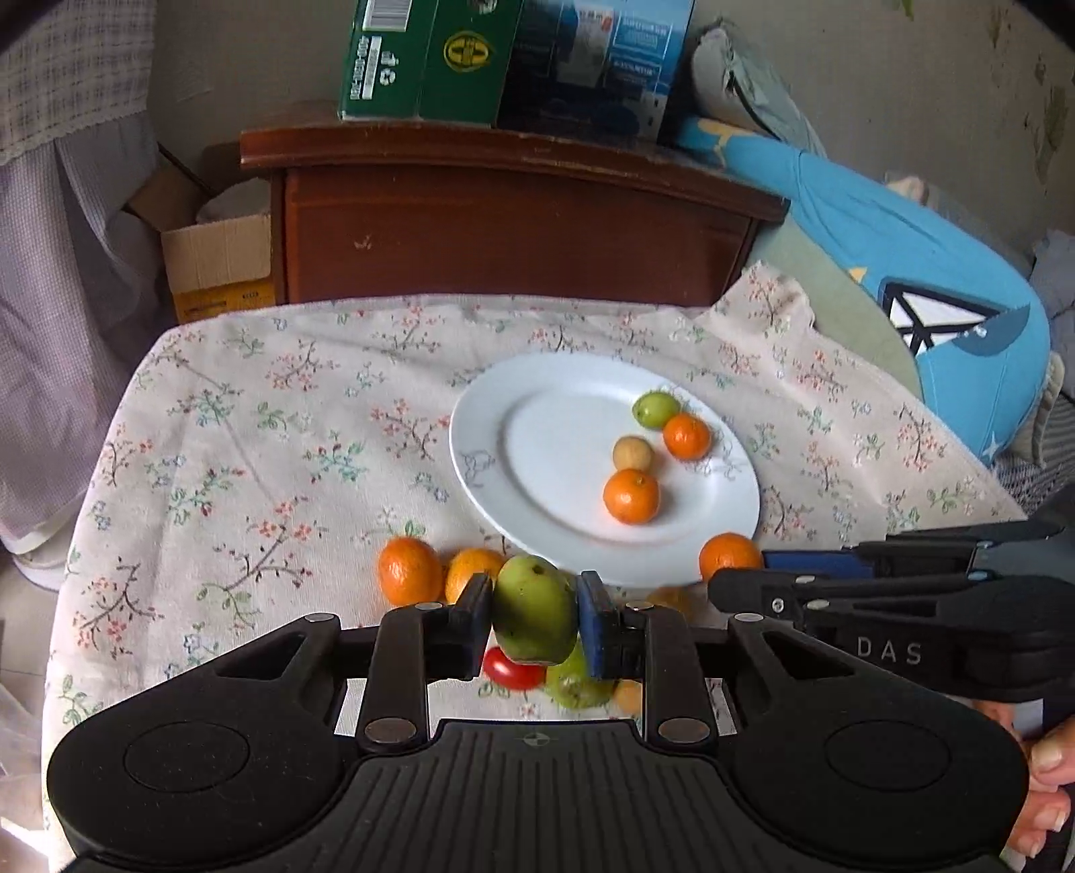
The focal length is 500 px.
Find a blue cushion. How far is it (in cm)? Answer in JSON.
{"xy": [926, 268], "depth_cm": 29.3}
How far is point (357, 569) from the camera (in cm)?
23.4
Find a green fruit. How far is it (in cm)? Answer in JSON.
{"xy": [535, 608], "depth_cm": 13.9}
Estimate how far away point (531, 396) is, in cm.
34.9
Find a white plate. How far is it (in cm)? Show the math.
Pixel: (537, 437)
Edges: (451, 412), (757, 524)
Apparent size = sqrt((757 - 451)^2 + (524 - 412)^2) = 326 px
Physical size: about 20.4 cm
Depth = focal length * physical size / apparent size = 500 * 20.4 / 326 = 31.3 cm
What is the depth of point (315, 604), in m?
0.214
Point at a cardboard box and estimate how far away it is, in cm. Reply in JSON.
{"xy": [215, 262], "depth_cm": 40.8}
